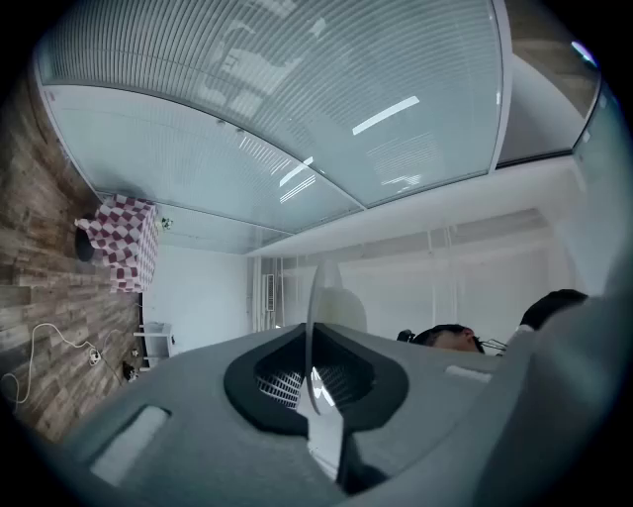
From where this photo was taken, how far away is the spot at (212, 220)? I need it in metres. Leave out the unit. 1.51
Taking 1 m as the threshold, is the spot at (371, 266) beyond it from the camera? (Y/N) Y
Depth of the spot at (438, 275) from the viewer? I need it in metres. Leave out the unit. 1.72
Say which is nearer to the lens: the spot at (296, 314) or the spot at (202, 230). spot at (202, 230)
